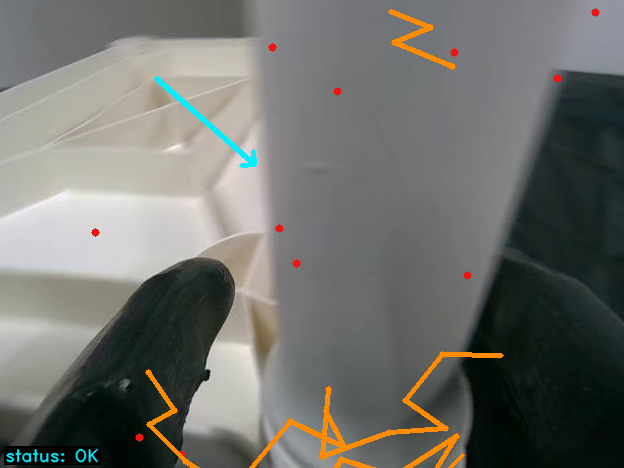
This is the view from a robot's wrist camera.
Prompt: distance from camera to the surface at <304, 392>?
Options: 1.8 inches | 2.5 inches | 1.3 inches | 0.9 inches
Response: 2.5 inches

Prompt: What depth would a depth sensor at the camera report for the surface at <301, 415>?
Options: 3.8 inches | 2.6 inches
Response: 2.6 inches

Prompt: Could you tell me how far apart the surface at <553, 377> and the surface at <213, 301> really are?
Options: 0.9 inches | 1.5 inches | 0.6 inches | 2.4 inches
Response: 2.4 inches

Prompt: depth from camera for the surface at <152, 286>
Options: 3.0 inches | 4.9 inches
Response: 3.0 inches

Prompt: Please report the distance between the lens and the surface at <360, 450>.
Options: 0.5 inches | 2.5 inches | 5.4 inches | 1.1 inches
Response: 2.5 inches

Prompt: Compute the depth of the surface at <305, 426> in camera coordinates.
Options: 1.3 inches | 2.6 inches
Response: 2.6 inches

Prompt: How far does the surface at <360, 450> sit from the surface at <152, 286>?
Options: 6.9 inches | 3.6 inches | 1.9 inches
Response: 1.9 inches

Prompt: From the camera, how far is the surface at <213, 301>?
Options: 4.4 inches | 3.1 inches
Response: 3.1 inches

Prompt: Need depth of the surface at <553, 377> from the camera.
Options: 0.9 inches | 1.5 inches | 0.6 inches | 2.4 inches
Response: 2.4 inches

